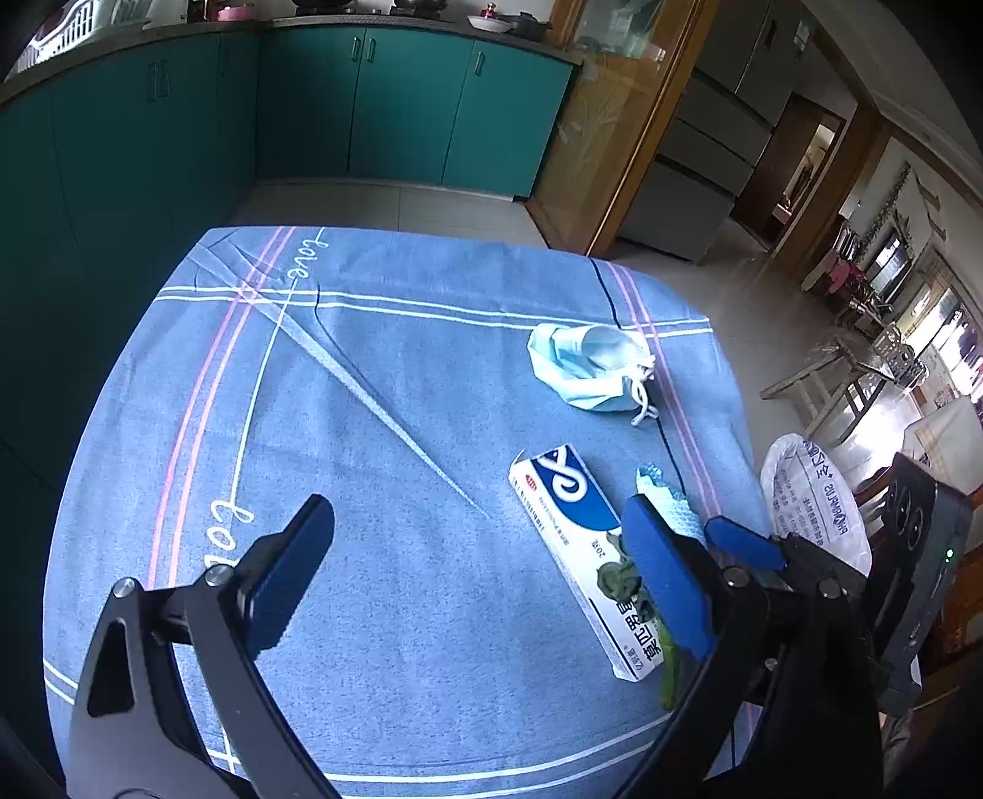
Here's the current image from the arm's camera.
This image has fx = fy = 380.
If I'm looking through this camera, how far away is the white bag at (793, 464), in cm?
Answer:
35.4 cm from the camera.
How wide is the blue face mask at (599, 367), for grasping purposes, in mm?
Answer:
I'd estimate 56 mm.
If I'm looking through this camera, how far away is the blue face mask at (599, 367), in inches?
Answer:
About 9.5 in.
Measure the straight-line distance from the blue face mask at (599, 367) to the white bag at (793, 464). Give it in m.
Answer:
Roughly 0.364 m in a straight line.
